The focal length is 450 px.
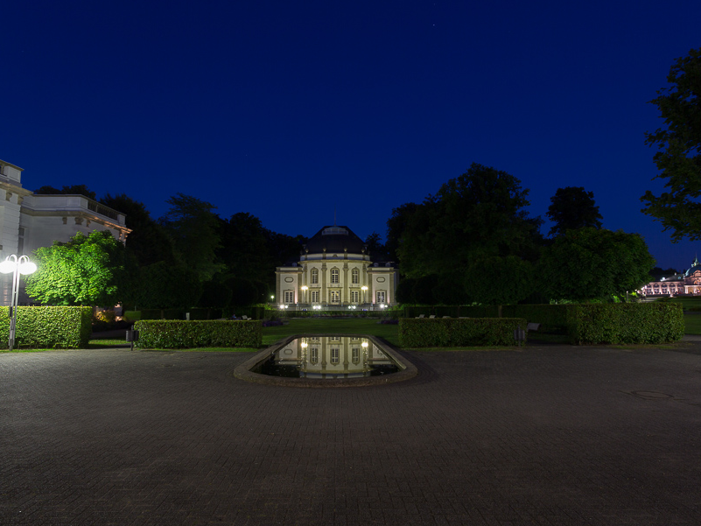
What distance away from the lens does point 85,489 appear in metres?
4.22

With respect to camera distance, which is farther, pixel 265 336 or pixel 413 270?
pixel 413 270

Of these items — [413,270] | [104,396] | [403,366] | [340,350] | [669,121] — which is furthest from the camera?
[413,270]

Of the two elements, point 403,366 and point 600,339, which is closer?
point 403,366

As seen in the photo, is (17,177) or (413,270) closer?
(17,177)

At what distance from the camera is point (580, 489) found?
4291 millimetres

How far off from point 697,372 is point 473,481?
33.8 feet

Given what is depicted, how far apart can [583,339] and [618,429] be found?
12.7 metres

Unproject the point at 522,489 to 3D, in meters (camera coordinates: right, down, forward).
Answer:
(1.64, 2.16, 4.30)

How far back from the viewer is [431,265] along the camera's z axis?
4795cm

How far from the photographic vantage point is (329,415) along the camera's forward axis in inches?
284

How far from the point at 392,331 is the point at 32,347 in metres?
18.8

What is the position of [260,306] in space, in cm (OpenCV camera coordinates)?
(-863, 422, 4314)

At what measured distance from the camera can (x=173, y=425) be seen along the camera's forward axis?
6524 millimetres

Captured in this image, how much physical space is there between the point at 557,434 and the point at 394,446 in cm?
233

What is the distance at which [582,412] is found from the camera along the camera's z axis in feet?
24.2

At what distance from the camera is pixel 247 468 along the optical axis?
480 cm

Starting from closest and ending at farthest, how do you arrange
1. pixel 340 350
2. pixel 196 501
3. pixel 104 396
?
1. pixel 196 501
2. pixel 104 396
3. pixel 340 350

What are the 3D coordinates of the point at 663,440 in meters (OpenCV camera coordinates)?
(4.03, 2.29, 5.86)

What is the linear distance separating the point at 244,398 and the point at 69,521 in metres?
4.89

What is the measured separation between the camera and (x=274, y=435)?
6.09 m

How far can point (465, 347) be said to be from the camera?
1728 cm

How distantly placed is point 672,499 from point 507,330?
1377 cm
